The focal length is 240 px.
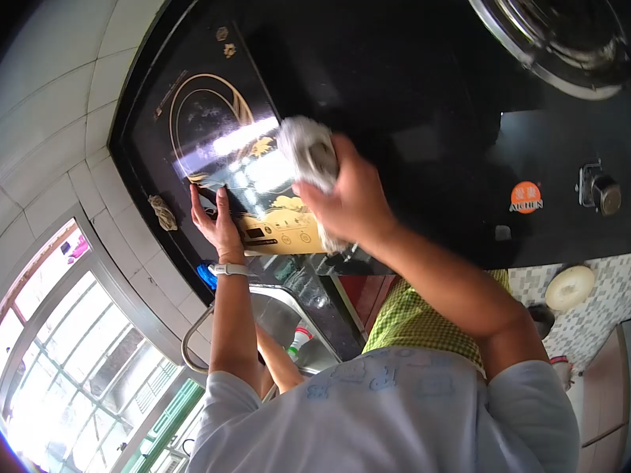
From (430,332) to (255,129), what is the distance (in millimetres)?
405

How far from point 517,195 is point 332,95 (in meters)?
0.856

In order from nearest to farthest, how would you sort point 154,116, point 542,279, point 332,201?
point 332,201 → point 154,116 → point 542,279

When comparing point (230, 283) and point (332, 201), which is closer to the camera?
point (332, 201)

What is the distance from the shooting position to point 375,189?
0.226 m

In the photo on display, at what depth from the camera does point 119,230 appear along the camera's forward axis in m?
0.605

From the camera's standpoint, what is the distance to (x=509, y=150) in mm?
397

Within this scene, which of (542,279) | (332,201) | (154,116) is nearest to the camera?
(332,201)

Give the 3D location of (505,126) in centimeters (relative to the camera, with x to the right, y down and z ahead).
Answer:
(45.5, -27.2, 41.0)

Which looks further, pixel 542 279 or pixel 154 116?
pixel 542 279

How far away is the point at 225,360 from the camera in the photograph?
0.319m

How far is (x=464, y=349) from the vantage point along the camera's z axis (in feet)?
0.976

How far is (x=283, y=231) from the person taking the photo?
0.364 metres

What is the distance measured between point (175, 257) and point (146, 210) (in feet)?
0.657

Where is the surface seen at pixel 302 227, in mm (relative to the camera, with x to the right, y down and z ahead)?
(-19, -13, 340)

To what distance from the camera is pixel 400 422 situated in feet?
0.490

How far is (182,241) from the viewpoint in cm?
76.5

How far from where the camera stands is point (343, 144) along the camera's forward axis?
23.1cm

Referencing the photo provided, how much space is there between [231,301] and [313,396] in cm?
22.0

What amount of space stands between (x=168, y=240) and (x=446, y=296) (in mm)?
854

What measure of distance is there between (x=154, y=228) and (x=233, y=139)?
61.9 cm

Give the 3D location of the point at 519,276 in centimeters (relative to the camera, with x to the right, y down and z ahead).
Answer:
(110.0, 21.4, 95.8)
